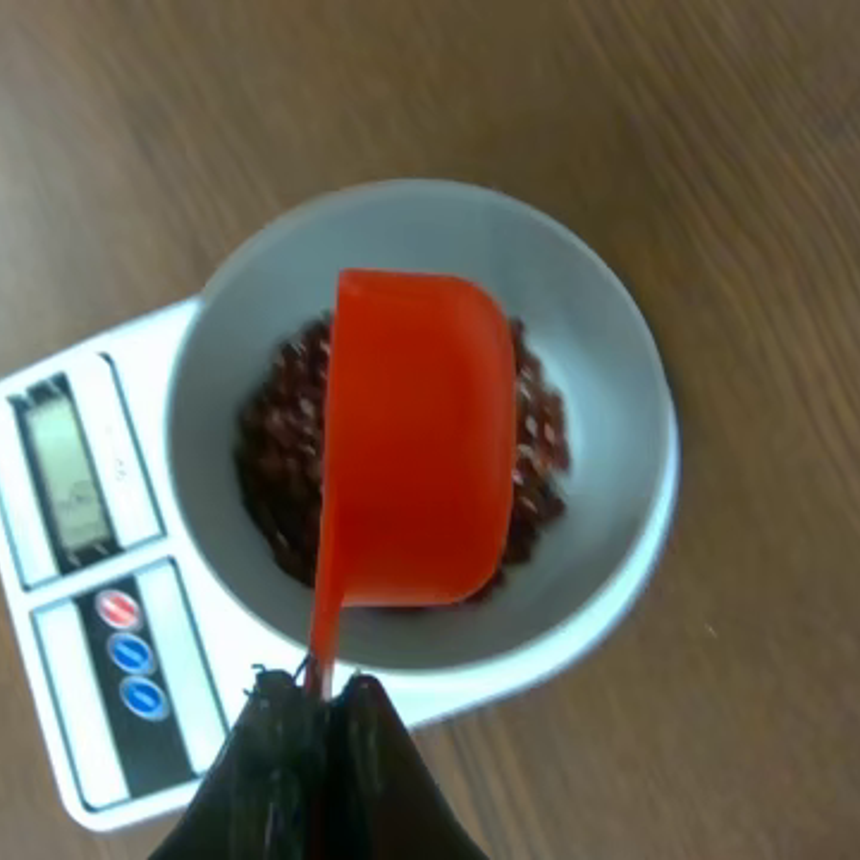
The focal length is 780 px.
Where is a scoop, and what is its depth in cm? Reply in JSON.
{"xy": [421, 347], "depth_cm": 10.5}
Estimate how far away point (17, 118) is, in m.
0.31
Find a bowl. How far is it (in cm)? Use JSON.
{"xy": [412, 225], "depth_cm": 20.3}
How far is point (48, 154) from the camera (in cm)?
30.6
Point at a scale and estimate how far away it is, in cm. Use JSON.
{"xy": [144, 646], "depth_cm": 24.7}
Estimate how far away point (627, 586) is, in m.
0.23
